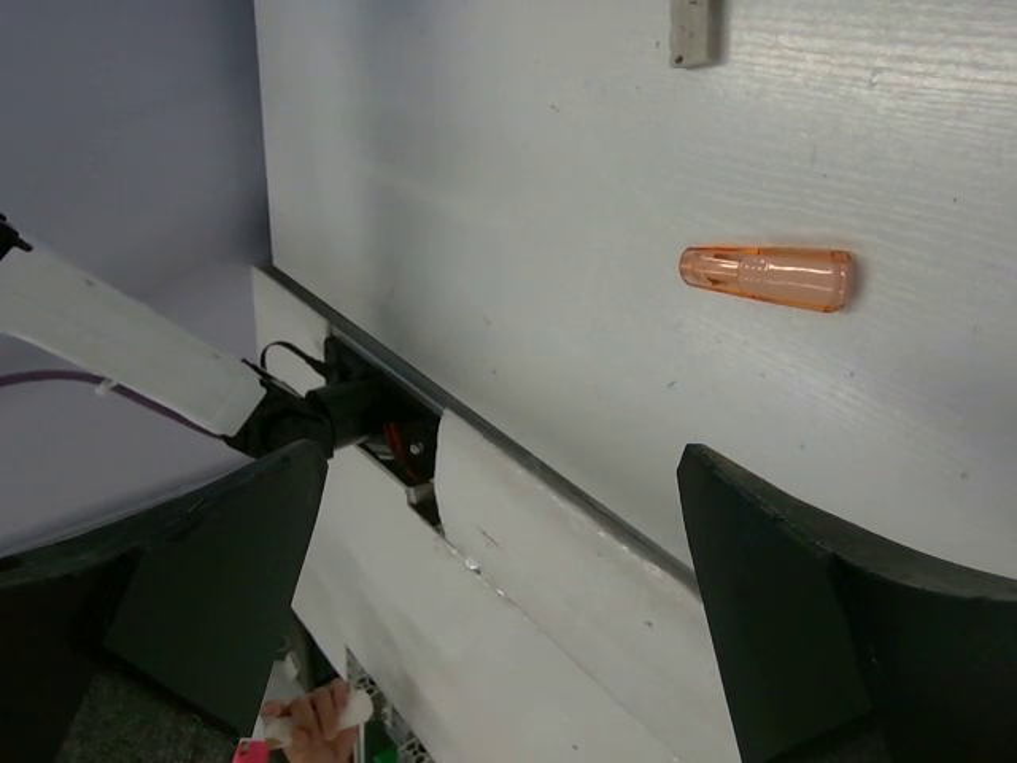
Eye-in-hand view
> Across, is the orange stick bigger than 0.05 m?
nope
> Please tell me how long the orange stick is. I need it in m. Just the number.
0.085
